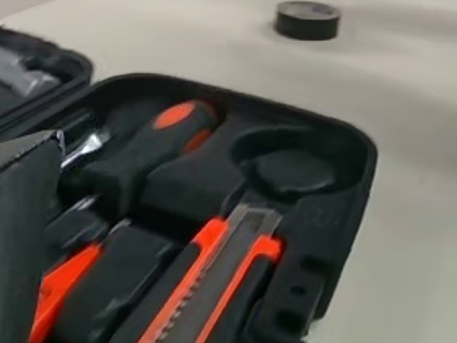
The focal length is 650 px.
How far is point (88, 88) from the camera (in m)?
0.298
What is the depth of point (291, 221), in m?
0.230
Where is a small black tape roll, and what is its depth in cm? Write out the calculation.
Position in the image: (300, 20)
Opposite edges: (275, 21), (339, 21)
Size in the image = 339 - 275 = 64 px
Real size ≈ 4.7 cm
Distance from the camera = focal length × real size / size in the image = 650 × 4.7 / 64 = 47.7 cm
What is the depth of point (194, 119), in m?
0.292
